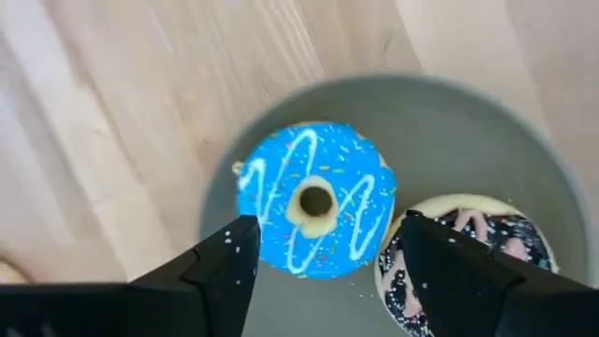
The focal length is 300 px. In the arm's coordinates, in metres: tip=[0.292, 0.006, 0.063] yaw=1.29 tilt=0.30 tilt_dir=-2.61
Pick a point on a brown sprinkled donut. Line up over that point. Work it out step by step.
Brown sprinkled donut: at (489, 230)
Spot straight below the gripper: (341, 193)
Error right in the picture ~ 0.071 m
Error up in the picture ~ -0.016 m
Picture right, in the arm's axes = (cos(yaw), sin(yaw)) = (cos(1.29), sin(1.29)) = (0.277, 0.961)
Picture up, in the arm's axes = (-sin(yaw), cos(yaw)) = (-0.961, 0.277)
Move = error right * picture right + error up * picture up = 0.071 * (0.277, 0.961) + (-0.016) * (-0.961, 0.277) = (0.035, 0.064) m
Target = tip + move = (0.292, 0.006) + (0.035, 0.064) = (0.327, 0.070) m
Length of the move = sqrt(0.035**2 + 0.064**2) = 0.073 m
Lined up already (within 0.02 m)? 0.073 >= 0.02, so no
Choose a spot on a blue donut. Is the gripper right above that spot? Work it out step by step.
Blue donut: at (314, 198)
Spot straight below the gripper: (341, 193)
Error right in the picture ~ -0.014 m
Error up in the picture ~ -0.004 m
Picture right, in the arm's axes = (cos(yaw), sin(yaw)) = (cos(1.29), sin(1.29)) = (0.277, 0.961)
Picture up, in the arm's axes = (-sin(yaw), cos(yaw)) = (-0.961, 0.277)
Move = error right * picture right + error up * picture up = -0.014 * (0.277, 0.961) + (-0.004) * (-0.961, 0.277) = (0.000, -0.015) m
Target = tip + move = (0.292, 0.006) + (0.000, -0.015) = (0.292, -0.009) m
Length of the move = sqrt(0.000**2 + (-0.015)**2) = 0.015 m
Lined up (within 0.02 m)? 0.015 < 0.02, so yes
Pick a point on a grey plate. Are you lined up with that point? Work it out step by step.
Grey plate: at (468, 140)
Spot straight below the gripper: (341, 193)
Error right in the picture ~ 0.064 m
Error up in the picture ~ 0.026 m
Picture right, in the arm's axes = (cos(yaw), sin(yaw)) = (cos(1.29), sin(1.29)) = (0.277, 0.961)
Picture up, in the arm's axes = (-sin(yaw), cos(yaw)) = (-0.961, 0.277)
Move = error right * picture right + error up * picture up = 0.064 * (0.277, 0.961) + 0.026 * (-0.961, 0.277) = (-0.007, 0.069) m
Target = tip + move = (0.292, 0.006) + (-0.007, 0.069) = (0.285, 0.075) m
Length of the move = sqrt((-0.007)**2 + 0.069**2) = 0.069 m
Lined up (within 0.02 m)? 0.069 >= 0.02, so no
